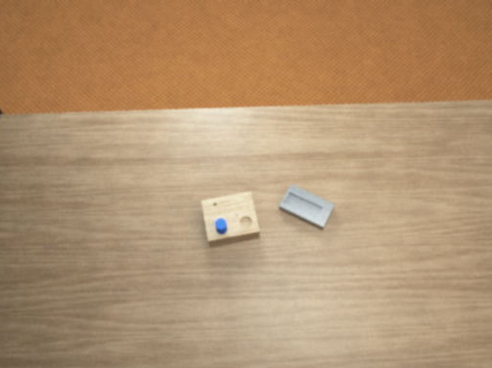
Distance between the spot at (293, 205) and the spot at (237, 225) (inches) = 5 inches
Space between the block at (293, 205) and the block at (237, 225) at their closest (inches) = 2 inches
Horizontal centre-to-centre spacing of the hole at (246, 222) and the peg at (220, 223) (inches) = 2 inches
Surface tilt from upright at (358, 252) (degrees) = 90 deg
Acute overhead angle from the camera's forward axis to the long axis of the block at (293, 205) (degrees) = 60 deg
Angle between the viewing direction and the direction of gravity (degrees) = 25 deg
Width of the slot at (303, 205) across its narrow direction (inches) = 1 inch
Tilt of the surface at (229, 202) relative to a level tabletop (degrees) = 0 deg
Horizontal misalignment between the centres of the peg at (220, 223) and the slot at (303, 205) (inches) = 7 inches
